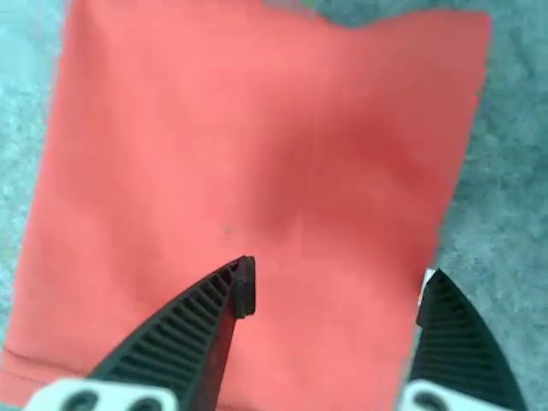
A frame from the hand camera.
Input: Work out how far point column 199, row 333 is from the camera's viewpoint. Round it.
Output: The depth is 0.09m.
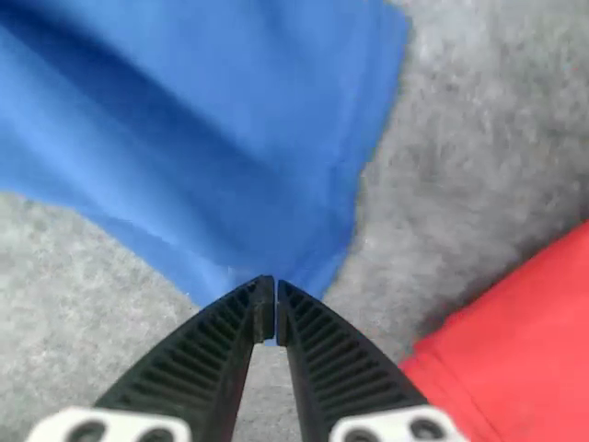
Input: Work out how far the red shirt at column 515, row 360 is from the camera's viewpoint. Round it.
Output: The depth is 0.16m.
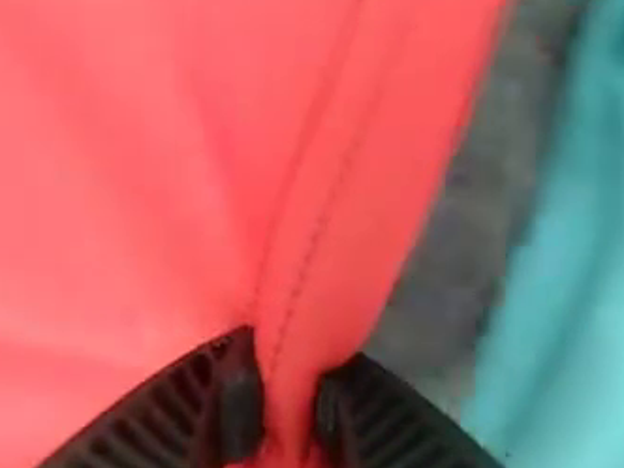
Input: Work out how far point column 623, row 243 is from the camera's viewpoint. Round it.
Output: The depth is 0.15m.
